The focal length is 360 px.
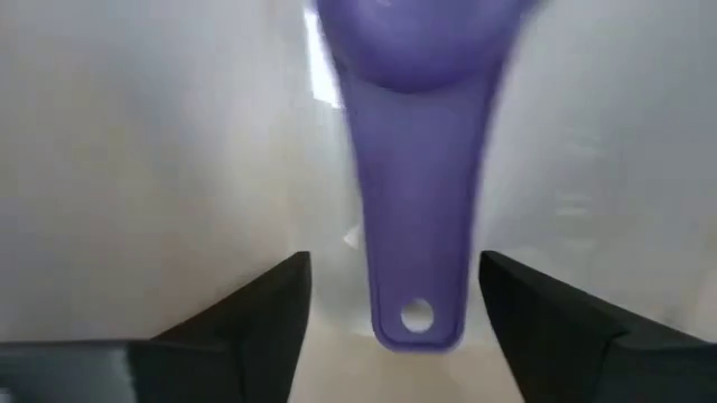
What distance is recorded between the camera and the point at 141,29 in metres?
0.098

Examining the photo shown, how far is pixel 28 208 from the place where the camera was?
0.125 metres

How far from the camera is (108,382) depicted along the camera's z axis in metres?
0.036

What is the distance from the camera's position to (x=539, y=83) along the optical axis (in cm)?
9.4

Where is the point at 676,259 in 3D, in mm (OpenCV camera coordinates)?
(95, 16, 109)

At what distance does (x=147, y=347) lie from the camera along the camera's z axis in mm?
37

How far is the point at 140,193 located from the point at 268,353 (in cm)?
8.0

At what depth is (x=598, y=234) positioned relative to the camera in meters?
0.108

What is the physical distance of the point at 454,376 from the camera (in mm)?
135

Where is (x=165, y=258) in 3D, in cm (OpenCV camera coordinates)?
(-6.9, 1.9, 12.7)

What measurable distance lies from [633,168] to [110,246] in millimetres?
169

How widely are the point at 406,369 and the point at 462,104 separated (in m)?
0.099

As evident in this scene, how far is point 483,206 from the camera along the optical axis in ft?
0.350

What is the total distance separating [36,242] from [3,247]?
0.57 inches

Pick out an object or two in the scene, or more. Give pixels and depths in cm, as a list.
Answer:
- purple cup (417, 168): 9.8 cm

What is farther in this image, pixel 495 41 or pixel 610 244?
pixel 610 244

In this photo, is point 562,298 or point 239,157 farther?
point 239,157
